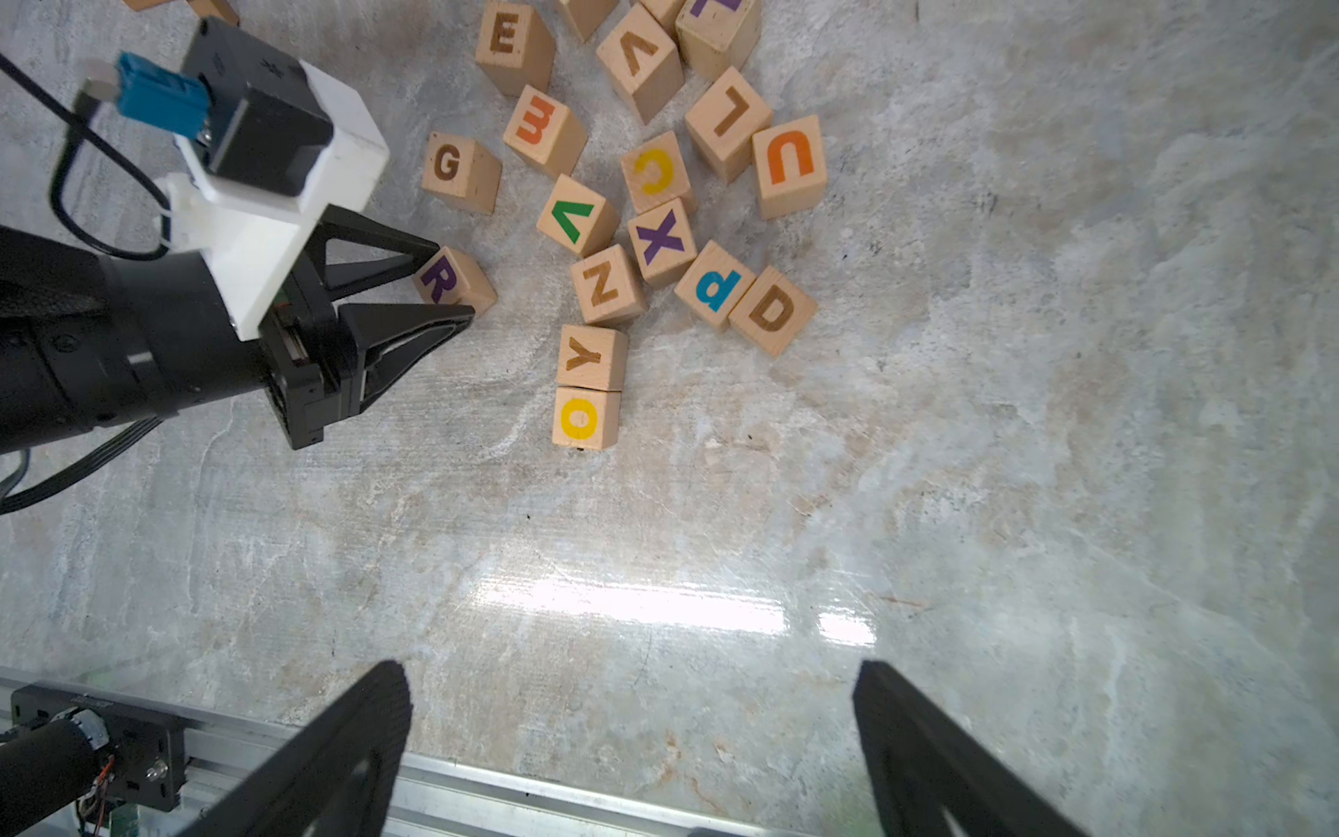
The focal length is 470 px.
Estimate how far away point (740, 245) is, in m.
0.25
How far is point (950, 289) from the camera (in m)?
0.23
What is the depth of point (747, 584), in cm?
26.2
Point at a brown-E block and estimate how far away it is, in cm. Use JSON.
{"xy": [518, 47], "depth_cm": 24.8}
